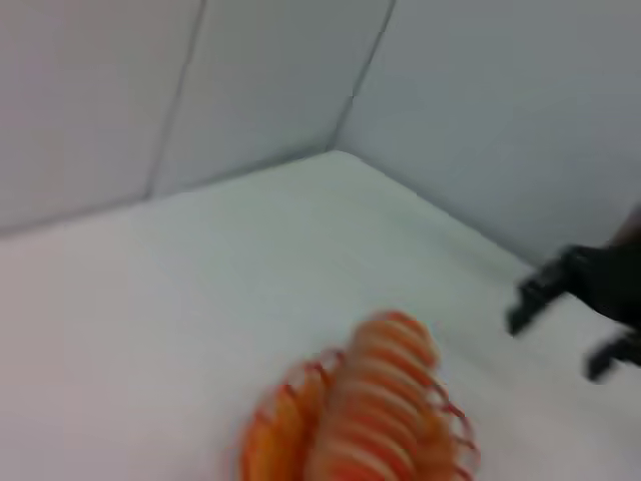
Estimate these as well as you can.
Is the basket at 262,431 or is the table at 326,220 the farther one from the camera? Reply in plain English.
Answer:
Checking the basket at 262,431 against the table at 326,220, the farther from the camera turns out to be the table.
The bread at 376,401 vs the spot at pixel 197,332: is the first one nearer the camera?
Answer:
Yep.
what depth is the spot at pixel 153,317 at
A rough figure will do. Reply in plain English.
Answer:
The distance between the lens and the spot at pixel 153,317 is 44 centimeters.
